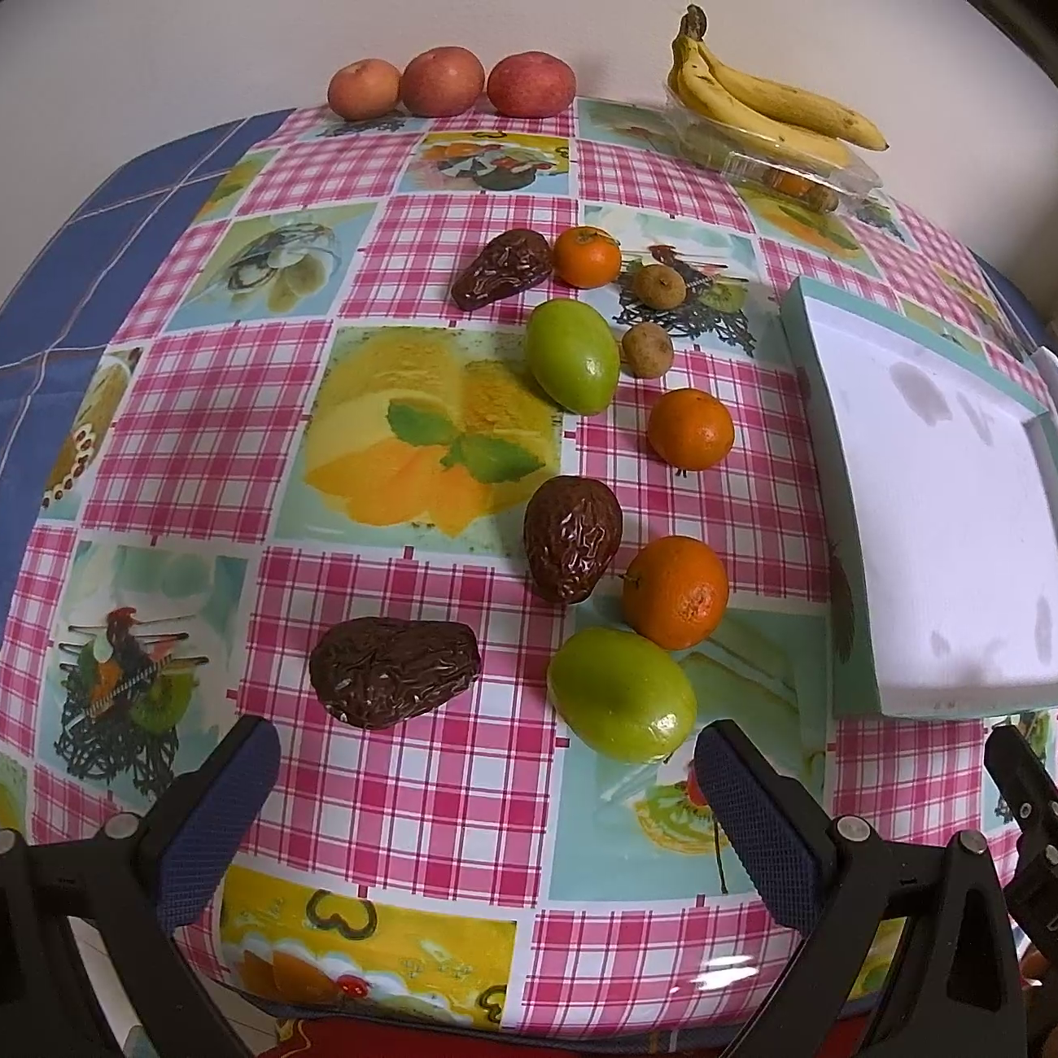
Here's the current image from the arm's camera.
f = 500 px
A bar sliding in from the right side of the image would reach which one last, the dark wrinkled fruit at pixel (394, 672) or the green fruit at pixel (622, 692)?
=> The dark wrinkled fruit.
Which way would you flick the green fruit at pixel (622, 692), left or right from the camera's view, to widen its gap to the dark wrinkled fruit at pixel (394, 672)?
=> Right.
